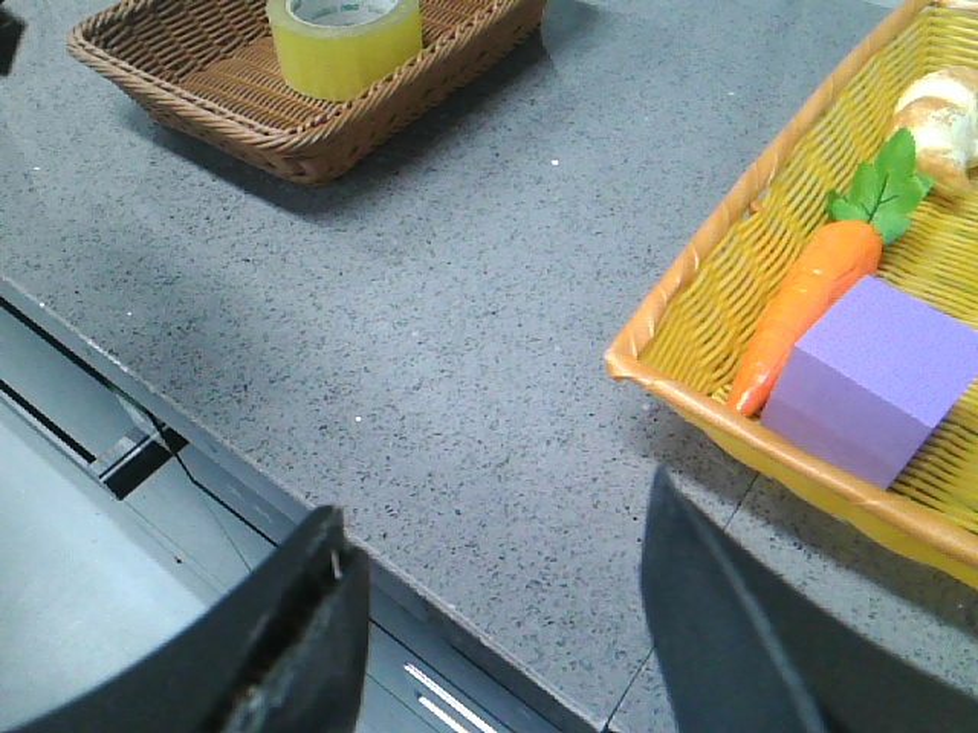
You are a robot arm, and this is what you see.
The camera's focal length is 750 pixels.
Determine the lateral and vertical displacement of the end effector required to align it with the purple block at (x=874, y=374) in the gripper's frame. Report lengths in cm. right 15.2 cm; down 4.5 cm
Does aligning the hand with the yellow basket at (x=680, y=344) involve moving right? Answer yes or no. yes
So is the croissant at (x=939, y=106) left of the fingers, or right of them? right
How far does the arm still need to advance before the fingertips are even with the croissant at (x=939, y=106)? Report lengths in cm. around 36.5 cm
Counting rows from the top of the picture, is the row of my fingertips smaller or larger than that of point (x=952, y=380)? larger
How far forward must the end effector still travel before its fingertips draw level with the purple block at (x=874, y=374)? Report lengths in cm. around 18.4 cm
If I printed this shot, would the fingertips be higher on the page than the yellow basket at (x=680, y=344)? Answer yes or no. no
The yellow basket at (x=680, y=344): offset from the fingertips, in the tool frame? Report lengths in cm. right 8.6 cm; down 5.0 cm; forward 23.0 cm
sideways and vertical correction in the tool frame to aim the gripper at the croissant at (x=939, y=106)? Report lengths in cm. right 25.7 cm; up 4.8 cm
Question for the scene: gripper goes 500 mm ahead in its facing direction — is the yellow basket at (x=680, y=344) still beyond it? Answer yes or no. no
